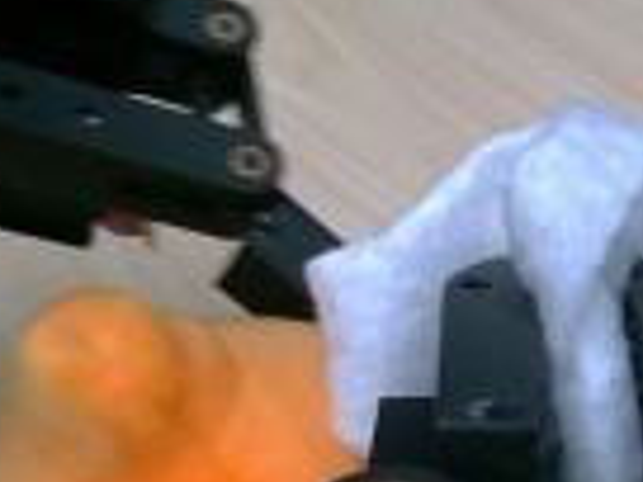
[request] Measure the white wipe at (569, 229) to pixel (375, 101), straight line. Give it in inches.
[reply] 10 in
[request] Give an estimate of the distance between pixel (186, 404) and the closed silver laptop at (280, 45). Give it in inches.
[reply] not found
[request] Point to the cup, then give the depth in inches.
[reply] cup not visible
